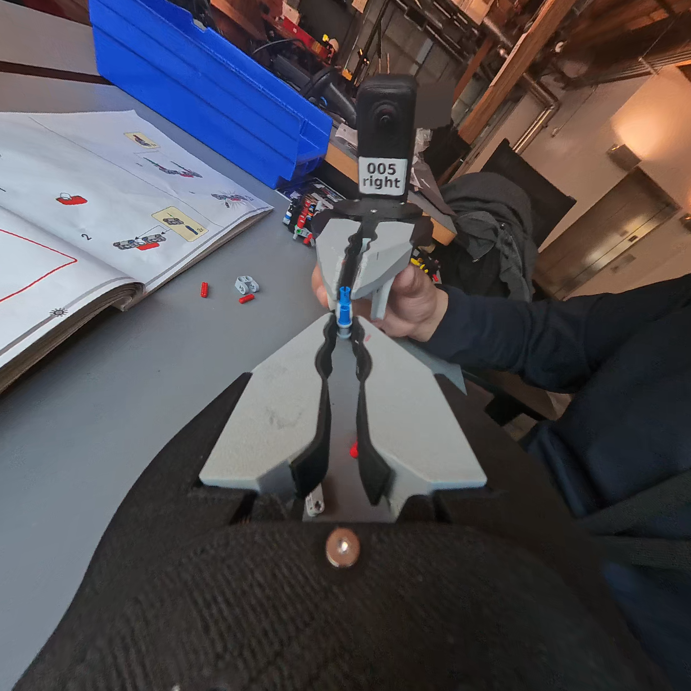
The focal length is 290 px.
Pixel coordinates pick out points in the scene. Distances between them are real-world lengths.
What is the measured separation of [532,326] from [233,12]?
94.4cm

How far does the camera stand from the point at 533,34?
263.2 centimetres

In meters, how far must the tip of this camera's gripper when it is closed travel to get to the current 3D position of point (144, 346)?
0.127

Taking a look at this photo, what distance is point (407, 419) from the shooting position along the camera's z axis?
0.079 metres

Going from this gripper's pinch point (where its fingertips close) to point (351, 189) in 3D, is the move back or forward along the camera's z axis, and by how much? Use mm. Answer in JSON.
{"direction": "forward", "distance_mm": 456}

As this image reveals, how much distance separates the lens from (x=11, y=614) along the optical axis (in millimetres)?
96

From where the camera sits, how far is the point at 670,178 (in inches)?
152.31

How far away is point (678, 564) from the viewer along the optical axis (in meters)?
0.180

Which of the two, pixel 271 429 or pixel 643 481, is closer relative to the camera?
pixel 271 429

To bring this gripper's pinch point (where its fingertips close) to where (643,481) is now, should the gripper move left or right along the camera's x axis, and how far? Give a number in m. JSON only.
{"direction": "right", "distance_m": 0.228}

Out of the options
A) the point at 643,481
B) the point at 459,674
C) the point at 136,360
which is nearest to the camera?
the point at 459,674

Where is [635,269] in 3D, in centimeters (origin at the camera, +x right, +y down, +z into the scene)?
(439.3, -114.8, 439.3)

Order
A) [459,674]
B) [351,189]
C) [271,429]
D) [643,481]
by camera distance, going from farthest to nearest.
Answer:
[351,189], [643,481], [271,429], [459,674]

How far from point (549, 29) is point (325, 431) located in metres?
4.240

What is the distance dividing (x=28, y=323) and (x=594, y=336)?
47.1 centimetres

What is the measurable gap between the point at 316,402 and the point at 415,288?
19.7cm

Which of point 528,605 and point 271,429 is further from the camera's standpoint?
point 271,429

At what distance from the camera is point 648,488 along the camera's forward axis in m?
0.214

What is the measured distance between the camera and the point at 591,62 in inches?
176.28

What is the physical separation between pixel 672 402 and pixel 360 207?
290 millimetres

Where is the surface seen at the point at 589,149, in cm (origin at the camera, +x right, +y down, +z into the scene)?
(368.6, -295.7, 438.3)

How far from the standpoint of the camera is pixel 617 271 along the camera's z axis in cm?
459.6

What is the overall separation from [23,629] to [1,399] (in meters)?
0.090

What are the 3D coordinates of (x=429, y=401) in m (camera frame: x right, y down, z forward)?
(0.024, 0.016, 0.084)

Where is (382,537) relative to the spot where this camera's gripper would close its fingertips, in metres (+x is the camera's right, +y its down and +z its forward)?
(0.007, 0.049, -0.101)

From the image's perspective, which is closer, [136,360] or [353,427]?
[136,360]

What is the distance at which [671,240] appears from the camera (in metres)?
4.098
